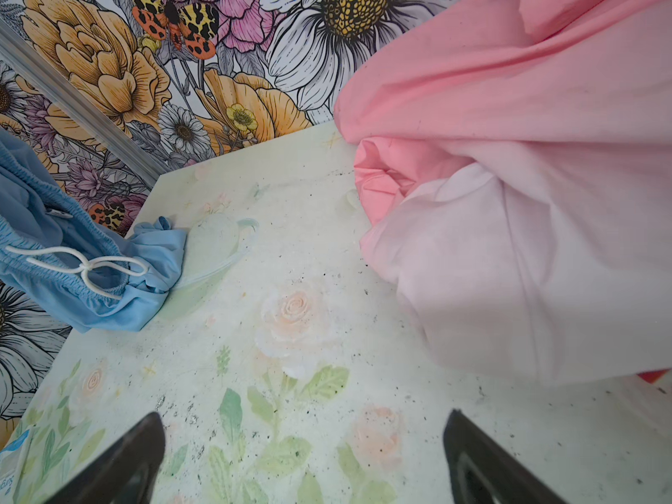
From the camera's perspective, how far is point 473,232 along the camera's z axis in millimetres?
166

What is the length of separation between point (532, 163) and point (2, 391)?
85.4 centimetres

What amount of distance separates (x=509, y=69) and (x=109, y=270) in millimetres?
537

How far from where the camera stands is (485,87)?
0.223 m

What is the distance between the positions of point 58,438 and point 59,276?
0.250 meters

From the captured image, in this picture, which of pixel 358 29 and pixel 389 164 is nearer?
pixel 389 164

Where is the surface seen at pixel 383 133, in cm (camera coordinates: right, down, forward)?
(4.8, -11.5, 30.8)

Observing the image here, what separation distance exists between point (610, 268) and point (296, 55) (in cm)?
47.1

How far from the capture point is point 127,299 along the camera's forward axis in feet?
1.321

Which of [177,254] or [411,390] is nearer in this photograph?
[411,390]

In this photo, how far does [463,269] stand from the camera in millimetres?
158

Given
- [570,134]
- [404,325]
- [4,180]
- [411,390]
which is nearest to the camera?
[570,134]

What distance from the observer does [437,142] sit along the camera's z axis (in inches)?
9.90

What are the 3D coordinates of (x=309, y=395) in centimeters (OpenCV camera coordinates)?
(-2.7, 13.3, 27.4)

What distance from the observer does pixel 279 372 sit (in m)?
0.297

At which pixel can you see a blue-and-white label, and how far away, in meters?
(5, 471), 0.385 meters

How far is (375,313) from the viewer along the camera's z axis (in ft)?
0.956

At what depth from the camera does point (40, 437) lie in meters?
0.398
